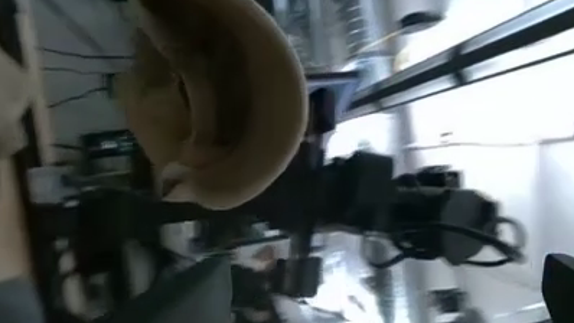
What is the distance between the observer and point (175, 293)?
8.6cm

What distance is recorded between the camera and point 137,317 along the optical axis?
76 mm

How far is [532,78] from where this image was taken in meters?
2.673

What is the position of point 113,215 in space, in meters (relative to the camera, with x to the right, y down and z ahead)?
(-0.255, 0.081, 0.721)

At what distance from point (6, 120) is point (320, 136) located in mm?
401

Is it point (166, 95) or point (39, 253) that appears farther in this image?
point (39, 253)

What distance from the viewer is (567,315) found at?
0.290 ft

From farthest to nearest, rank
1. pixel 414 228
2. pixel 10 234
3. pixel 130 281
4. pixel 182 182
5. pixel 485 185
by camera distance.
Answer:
pixel 485 185 → pixel 130 281 → pixel 10 234 → pixel 414 228 → pixel 182 182

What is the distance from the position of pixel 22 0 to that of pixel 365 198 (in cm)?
70.5

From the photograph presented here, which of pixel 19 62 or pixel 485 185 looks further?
pixel 485 185

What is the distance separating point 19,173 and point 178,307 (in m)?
0.722

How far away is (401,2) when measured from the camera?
3.994 meters

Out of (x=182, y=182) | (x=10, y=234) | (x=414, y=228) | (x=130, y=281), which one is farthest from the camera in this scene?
(x=130, y=281)

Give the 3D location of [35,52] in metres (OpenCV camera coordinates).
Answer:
(-0.424, -0.184, 0.853)

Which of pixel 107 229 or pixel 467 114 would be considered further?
pixel 467 114

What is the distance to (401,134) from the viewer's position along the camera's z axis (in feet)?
14.071

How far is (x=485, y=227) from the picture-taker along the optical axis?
388 mm

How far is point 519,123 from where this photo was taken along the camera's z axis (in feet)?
9.242

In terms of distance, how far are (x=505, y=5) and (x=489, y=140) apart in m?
0.881

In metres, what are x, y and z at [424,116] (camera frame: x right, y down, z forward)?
(1.172, -0.385, 3.886)

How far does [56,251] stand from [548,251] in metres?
2.806

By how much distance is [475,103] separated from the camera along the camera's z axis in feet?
10.610

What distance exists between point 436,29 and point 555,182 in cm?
153.2
